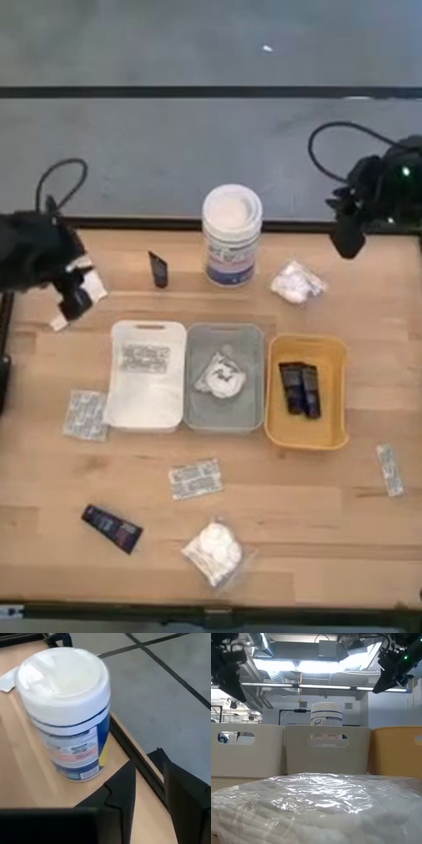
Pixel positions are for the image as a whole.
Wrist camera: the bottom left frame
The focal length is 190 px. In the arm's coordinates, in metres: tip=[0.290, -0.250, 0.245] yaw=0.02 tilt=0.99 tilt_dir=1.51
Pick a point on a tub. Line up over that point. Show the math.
Tub: pixel (67, 715)
Spot straight below the gripper: (121, 837)
Gap right in the picture ≈ -0.074 m
Gap up in the picture ≈ 0.089 m
Picture right, in the arm's axes = (cos(yaw), sin(yaw)) = (cos(0.02), sin(0.02)) = (1.000, 0.020)
Picture up, in the arm's axes = (-sin(yaw), cos(yaw)) = (-0.020, 1.000)
Move = gap right × picture right + gap up × picture up = -0.074 × (1.000, 0.020) + 0.089 × (-0.020, 1.000) = (-0.076, 0.088) m
New position = tip + move = (0.290, -0.250) + (-0.076, 0.088) = (0.214, -0.162) m
Distance to move = √((-0.076)² + 0.088²) = 0.116 m
Lined up before the move (within 0.02 m)? 0.116 ≥ 0.02, so no
